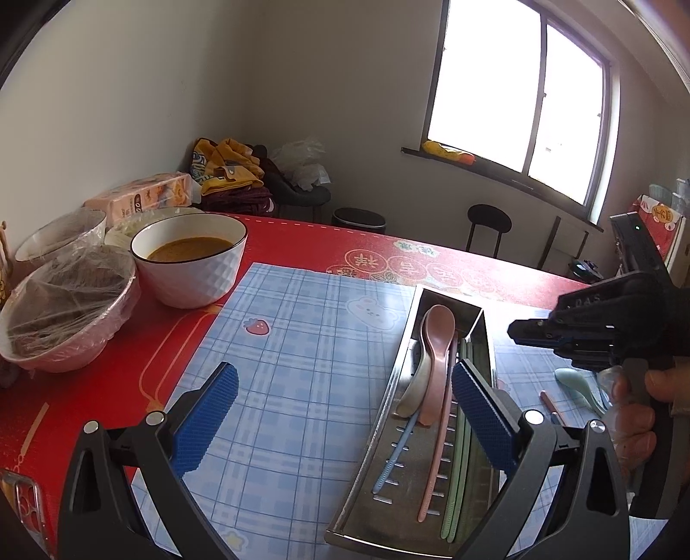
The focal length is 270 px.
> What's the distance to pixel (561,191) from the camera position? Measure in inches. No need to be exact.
Maybe 48 inches.
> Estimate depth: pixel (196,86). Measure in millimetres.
That's 587 millimetres.
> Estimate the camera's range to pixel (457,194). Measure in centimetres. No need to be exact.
It's roughly 117 centimetres from the lens.
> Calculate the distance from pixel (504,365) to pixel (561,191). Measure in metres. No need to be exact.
About 1.72 metres apart.
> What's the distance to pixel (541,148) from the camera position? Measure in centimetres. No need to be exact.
Depth: 111 centimetres.
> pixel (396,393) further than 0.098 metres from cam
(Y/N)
Y
